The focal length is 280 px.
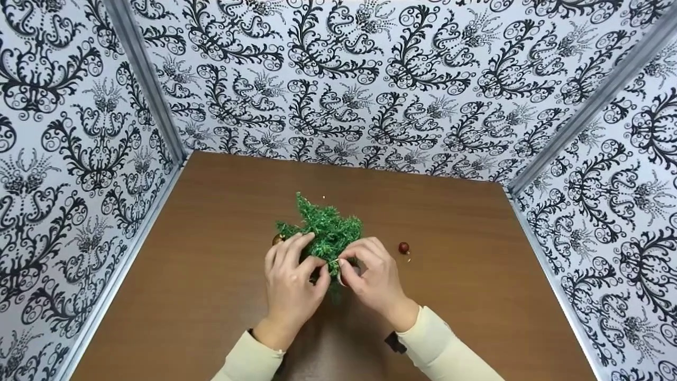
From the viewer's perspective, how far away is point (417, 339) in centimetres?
43.1

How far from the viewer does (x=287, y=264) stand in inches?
17.14

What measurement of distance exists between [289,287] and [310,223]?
0.114 metres

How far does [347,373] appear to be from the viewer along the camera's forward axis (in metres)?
0.583

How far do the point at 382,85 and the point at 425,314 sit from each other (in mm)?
540

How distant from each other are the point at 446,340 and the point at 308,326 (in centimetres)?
30.8

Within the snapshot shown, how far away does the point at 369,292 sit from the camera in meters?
0.449

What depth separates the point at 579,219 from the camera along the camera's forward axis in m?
0.789

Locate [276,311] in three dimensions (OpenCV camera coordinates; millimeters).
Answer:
(-92, 189, 424)

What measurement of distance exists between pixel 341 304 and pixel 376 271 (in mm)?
246

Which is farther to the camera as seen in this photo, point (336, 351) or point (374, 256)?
point (336, 351)

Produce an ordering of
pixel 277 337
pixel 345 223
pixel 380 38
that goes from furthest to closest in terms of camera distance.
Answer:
pixel 380 38, pixel 345 223, pixel 277 337

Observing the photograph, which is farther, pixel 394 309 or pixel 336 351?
pixel 336 351

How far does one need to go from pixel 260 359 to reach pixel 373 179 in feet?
2.176

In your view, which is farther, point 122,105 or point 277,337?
point 122,105

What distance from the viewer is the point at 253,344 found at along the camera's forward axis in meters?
0.404

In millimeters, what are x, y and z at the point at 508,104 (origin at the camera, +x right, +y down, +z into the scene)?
(475, -230, 763)

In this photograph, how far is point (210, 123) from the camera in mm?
847

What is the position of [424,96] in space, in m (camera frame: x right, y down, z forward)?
(0.235, -0.243, 0.739)

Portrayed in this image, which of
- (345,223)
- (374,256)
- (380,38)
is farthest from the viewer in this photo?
(380,38)

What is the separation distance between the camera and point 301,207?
0.484 meters

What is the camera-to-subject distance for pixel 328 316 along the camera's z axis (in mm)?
632

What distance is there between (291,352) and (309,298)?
0.799 feet
